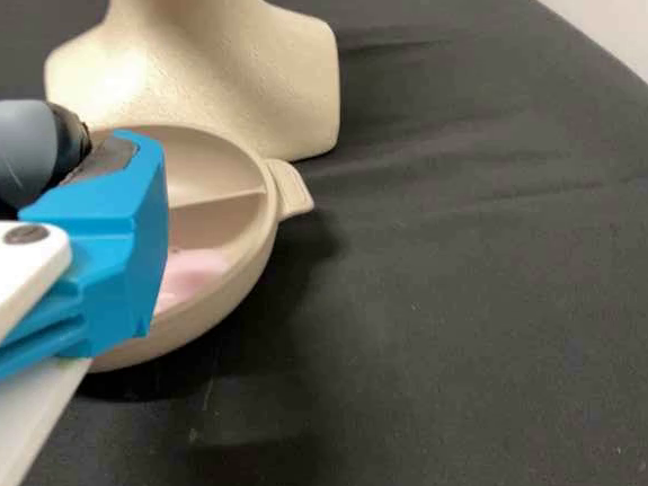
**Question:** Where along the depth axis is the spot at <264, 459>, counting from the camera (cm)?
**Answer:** about 20.3 cm

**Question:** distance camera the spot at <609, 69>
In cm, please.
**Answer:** about 42.4 cm

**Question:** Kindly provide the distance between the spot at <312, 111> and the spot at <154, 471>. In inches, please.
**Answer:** about 9.7 in

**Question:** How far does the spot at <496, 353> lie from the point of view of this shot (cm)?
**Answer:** about 23.3 cm

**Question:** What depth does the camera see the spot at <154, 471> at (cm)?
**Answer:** about 20.2 cm

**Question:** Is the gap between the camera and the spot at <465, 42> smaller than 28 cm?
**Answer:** no

